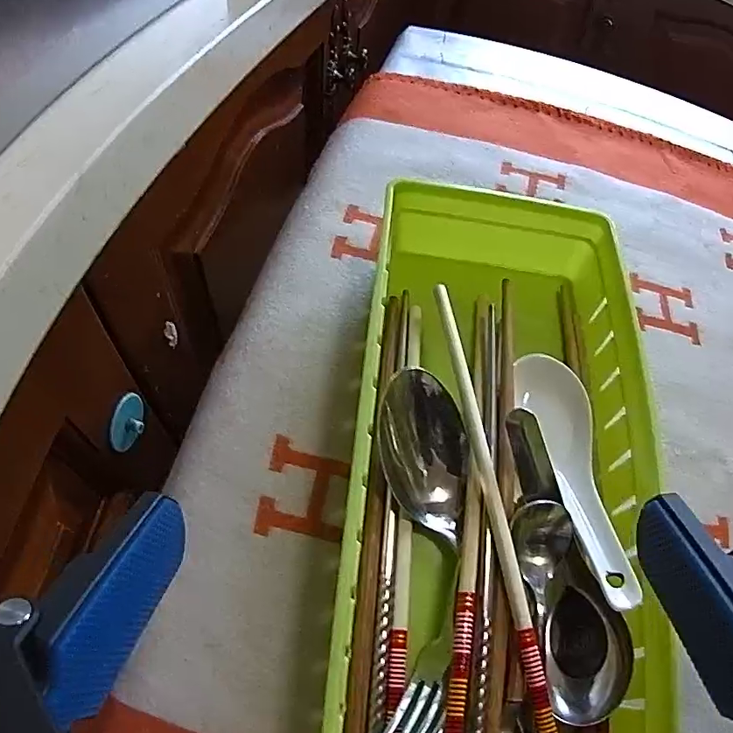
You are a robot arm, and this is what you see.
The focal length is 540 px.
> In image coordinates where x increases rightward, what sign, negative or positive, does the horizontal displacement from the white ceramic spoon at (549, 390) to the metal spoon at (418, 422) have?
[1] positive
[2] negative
[2] negative
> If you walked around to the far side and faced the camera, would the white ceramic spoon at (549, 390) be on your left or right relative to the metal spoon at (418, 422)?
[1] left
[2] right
[1] left
